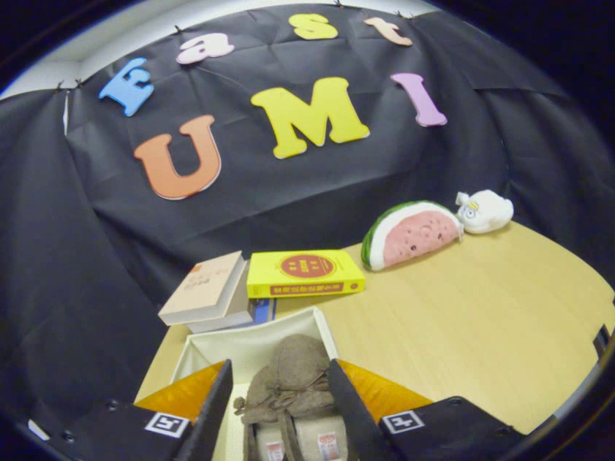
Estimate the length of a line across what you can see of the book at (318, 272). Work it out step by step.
Physical span: about 26.5 cm
Endpoints: (248, 275), (360, 271)
Apparent span = sqrt((360 - 248)^2 + (275 - 271)^2) = 112 px
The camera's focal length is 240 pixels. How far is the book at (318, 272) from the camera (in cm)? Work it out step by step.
Distance = focal length * physical span / apparent span = 240 * 26.5 / 112 = 56.8 cm
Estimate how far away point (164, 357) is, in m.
0.478
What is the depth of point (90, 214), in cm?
68.6
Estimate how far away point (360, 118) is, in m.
0.667
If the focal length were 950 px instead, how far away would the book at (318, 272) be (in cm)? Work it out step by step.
Distance = focal length * physical span / apparent span = 950 * 26.5 / 112 = 224.8 cm
